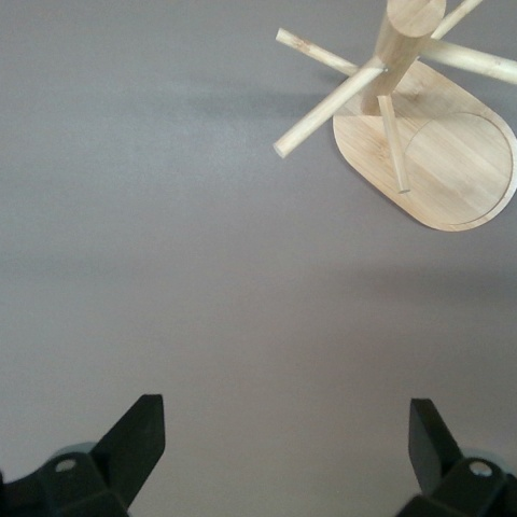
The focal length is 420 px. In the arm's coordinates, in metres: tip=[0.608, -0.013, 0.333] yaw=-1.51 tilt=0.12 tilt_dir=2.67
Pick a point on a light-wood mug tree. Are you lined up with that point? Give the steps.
Light-wood mug tree: at (430, 129)
Spot straight below the gripper: (321, 261)
Gap right in the picture ≈ 0.121 m
Gap up in the picture ≈ 0.146 m
Picture right, in the arm's axes = (cos(yaw), sin(yaw)) = (cos(-1.51), sin(-1.51)) = (0.061, -0.998)
Picture up, in the arm's axes = (-sin(yaw), cos(yaw)) = (0.998, 0.061)
Move = gap right · picture right + gap up · picture up = 0.121 · (0.061, -0.998) + 0.146 · (0.998, 0.061) = (0.153, -0.112) m
Goal = tip + move = (0.608, -0.013) + (0.153, -0.112) = (0.761, -0.125) m
Length of the move = √(0.153² + (-0.112)²) = 0.190 m
Lined up (within 0.02 m)? 0.190 ≥ 0.02, so no
